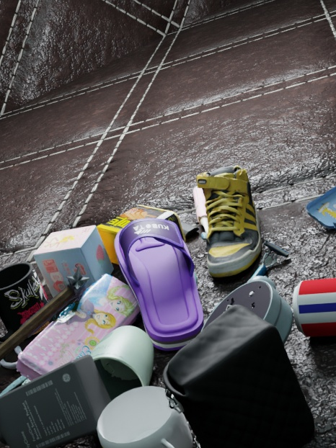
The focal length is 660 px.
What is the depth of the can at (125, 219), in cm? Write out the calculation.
Edge pixels: (103, 243), (179, 215)
Real span parallel to the image plane ≈ 14.2 cm
Apparent span = √((179 - 103)² + (243 - 215)²) = 81 px
Depth = focal length × real span / apparent span = 660 × 14.2 / 81 = 115.7 cm
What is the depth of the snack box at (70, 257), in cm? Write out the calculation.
Edge pixels: (38, 270), (103, 244)
Real span parallel to the image plane ≈ 12.0 cm
Apparent span = √((103 - 38)² + (270 - 244)²) = 70 px
Depth = focal length × real span / apparent span = 660 × 12.0 / 70 = 113.1 cm
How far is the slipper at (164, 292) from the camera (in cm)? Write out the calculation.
Edge pixels: (137, 219), (184, 345)
Real span parallel to the image plane ≈ 19.5 cm
Apparent span = √((184 - 137)² + (345 - 219)²) = 134 px
Depth = focal length × real span / apparent span = 660 × 19.5 / 134 = 96.0 cm
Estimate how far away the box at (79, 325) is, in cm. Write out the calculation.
Edge pixels: (22, 375), (130, 288)
Real span parallel to the image plane ≈ 19.6 cm
Apparent span = √((130 - 22)² + (375 - 288)²) = 139 px
Depth = focal length × real span / apparent span = 660 × 19.6 / 139 = 93.1 cm
